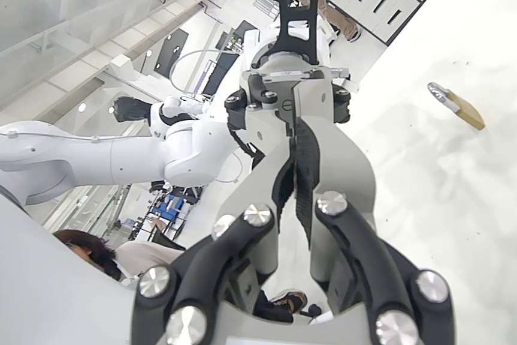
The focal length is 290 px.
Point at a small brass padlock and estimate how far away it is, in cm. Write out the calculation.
Position in the image: (460, 106)
Edge pixels: (429, 82), (484, 126)
Size in pixels = √((484 − 429)² + (126 − 82)²) = 70 px
Actual size ≈ 6.9 cm
Depth = focal length × actual size / size in pixels = 290 × 6.9 / 70 = 28.6 cm
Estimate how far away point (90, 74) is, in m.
4.758
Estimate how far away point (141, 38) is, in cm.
560.6
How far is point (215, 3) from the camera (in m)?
6.377
